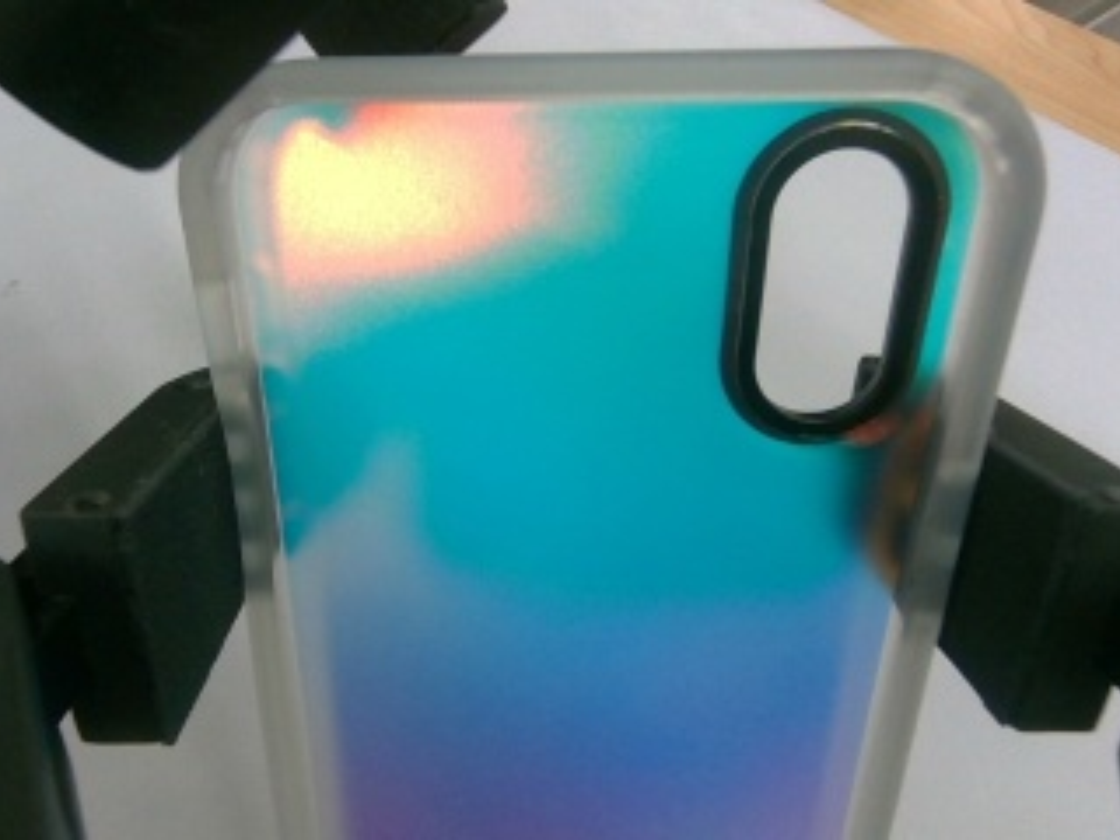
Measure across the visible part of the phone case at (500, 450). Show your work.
Physical span ≈ 7.6 cm
Edges: (233, 455), (982, 442)
Span in the image = √((982 - 233)² + (455 - 442)²) = 749 px
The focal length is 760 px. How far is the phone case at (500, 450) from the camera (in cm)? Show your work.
Depth = focal length · physical span / span in the image = 760 · 7.6 / 749 = 7.7 cm
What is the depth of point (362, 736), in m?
0.094
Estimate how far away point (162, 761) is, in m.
0.199
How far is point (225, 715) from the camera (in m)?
0.203
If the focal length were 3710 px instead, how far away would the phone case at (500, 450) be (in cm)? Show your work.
Depth = focal length · physical span / span in the image = 3710 · 7.6 / 749 = 37.6 cm
